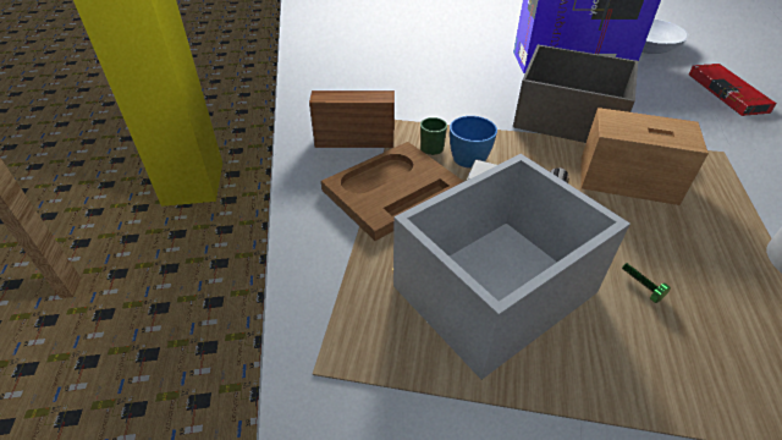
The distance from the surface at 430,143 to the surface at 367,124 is 8.0 centimeters.
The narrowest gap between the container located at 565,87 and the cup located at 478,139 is 6.7 centimeters.
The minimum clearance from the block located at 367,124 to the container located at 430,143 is 3.1 centimeters.
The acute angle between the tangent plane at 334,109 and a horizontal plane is 89°.
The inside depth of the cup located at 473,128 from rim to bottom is 3.7 centimeters.
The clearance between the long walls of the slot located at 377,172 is 4.2 centimeters.
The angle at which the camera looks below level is 43°.
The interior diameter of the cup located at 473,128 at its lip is 5.2 centimeters.
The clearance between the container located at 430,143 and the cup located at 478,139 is 0.6 centimeters.
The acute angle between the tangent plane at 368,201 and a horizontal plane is 0°.
